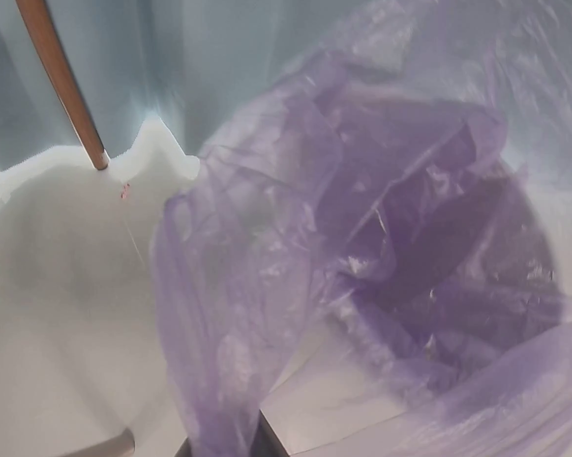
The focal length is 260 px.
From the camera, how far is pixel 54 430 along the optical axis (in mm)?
153

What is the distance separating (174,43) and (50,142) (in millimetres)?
282

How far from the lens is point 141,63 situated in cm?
29.7

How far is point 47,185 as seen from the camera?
0.299m

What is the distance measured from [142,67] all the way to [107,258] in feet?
0.922

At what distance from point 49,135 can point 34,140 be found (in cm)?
2.8

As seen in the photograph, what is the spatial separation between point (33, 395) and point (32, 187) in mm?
324

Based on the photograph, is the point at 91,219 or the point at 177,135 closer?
the point at 91,219

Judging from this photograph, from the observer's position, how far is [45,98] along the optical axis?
0.256m

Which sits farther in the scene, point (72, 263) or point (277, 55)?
point (277, 55)

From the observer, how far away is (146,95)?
36.3cm

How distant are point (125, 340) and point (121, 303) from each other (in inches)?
1.88

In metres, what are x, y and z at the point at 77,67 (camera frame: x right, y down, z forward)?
(-0.214, -0.195, 0.204)

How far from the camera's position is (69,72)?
19.9 cm

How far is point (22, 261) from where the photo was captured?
0.234m

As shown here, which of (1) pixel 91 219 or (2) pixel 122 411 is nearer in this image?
(2) pixel 122 411

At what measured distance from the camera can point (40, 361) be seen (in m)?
0.188

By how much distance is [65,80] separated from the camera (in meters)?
0.203

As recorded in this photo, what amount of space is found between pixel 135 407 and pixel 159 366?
0.186ft

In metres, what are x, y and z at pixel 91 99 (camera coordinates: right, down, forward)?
(-0.224, -0.172, 0.243)

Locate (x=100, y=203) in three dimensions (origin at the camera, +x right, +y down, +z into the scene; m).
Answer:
(-0.267, -0.047, 0.314)
